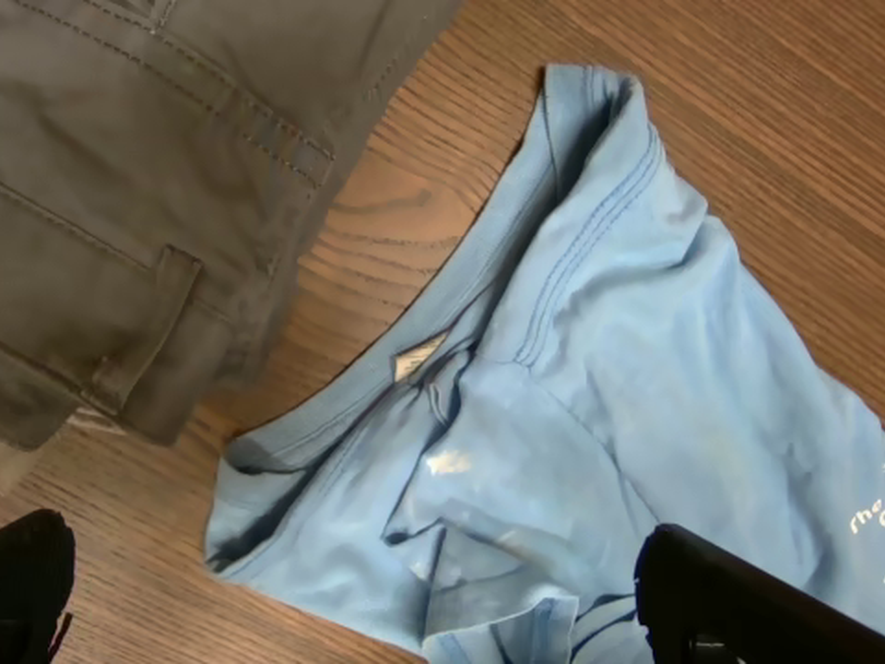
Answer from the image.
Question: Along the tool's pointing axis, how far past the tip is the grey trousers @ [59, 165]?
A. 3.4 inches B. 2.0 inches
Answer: A

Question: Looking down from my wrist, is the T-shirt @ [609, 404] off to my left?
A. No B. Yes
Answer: A

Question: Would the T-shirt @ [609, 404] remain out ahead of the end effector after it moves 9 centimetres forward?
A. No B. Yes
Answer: B

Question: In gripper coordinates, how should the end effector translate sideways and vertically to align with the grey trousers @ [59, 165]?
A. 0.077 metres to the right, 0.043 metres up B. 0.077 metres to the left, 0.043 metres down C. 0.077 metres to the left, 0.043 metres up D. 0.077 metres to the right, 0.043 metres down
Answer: C

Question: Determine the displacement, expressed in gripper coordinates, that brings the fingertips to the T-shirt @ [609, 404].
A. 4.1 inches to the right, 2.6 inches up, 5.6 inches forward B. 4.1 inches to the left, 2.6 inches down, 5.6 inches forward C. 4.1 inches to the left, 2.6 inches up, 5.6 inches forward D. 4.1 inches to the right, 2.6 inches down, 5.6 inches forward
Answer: D

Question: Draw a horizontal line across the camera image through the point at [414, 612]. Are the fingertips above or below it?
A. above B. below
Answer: A

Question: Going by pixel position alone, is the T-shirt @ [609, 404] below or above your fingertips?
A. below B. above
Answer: B

